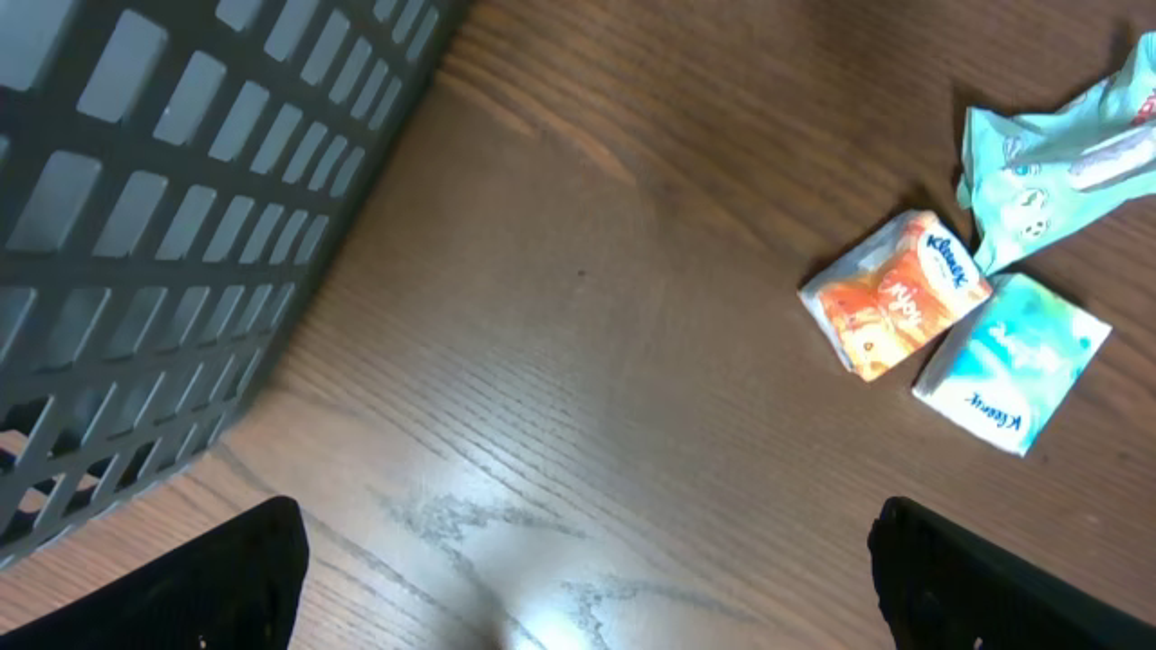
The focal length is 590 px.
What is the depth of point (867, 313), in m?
0.274
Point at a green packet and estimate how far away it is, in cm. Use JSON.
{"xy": [1057, 165], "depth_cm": 26.2}
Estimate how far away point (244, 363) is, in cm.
27.7
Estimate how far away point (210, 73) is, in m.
0.159
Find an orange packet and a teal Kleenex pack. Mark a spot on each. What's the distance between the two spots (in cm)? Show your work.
Orange packet: pixel (905, 286), depth ~ 27.1 cm
Teal Kleenex pack: pixel (1014, 354), depth ~ 27.2 cm
Gap in the image plane ~ 6.1 cm
Depth gap = 27.2 - 27.1 = 0.1 cm
Distance = sqrt(gap in the image plane**2 + depth gap**2) = sqrt(6.1**2 + 0.1**2) = 6.1 cm
